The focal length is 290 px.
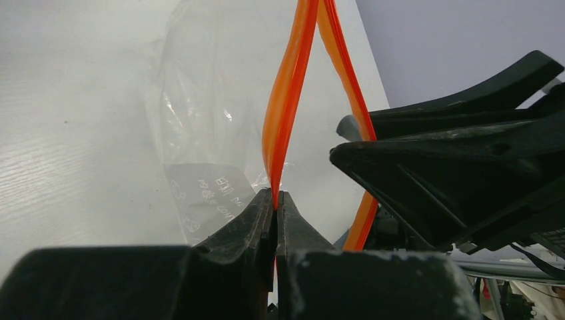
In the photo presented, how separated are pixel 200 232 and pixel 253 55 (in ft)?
0.922

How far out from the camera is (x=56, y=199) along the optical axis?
0.853 feet

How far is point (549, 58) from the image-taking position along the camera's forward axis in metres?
0.155

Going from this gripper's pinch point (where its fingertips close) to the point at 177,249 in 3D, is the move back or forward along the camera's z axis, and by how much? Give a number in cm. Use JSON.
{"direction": "back", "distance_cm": 11.6}

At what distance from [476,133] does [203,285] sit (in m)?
0.152

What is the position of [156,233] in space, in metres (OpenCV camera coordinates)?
(-0.142, 0.076, 0.316)

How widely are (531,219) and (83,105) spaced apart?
0.362 m

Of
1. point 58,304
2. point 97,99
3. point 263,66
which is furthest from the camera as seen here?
point 263,66

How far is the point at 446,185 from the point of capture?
0.148 metres

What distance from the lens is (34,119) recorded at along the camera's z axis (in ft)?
0.846

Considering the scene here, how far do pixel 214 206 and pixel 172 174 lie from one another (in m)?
0.065

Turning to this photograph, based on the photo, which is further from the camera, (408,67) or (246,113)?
(408,67)

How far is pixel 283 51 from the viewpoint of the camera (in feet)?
1.669

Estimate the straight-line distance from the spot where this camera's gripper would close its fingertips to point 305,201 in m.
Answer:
0.342

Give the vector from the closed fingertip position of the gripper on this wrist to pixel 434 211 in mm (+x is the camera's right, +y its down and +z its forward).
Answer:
(87, 10, 9)

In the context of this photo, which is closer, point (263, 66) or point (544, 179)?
point (544, 179)

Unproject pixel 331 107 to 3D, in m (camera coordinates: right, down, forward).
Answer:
(0.091, -0.114, 0.584)

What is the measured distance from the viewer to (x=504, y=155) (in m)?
0.126

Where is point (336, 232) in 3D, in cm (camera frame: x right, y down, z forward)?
(9.2, 12.7, 53.1)

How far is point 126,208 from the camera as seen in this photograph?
299 millimetres

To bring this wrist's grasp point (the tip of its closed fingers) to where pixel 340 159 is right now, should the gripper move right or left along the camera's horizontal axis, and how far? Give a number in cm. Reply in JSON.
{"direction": "right", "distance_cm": 3.5}

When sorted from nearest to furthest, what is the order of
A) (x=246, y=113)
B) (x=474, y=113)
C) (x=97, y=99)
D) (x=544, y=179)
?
1. (x=544, y=179)
2. (x=474, y=113)
3. (x=97, y=99)
4. (x=246, y=113)

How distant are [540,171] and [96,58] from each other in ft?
1.229

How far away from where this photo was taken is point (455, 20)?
25.26 inches

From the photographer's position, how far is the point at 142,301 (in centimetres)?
2.9

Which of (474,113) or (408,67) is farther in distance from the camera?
(408,67)

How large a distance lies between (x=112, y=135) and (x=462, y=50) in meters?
0.719
